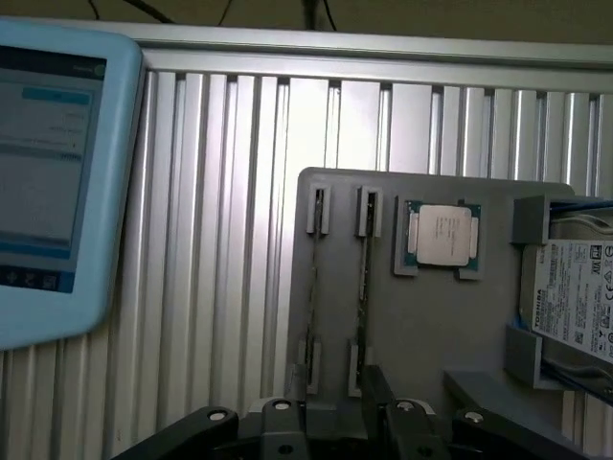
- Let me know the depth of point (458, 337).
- Point (458, 337) has a depth from the camera of 27.9 centimeters.
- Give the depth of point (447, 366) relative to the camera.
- In this image, the depth of point (447, 366) is roughly 27.9 centimeters.
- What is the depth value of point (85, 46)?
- The estimated depth of point (85, 46) from the camera is 25.8 centimeters.
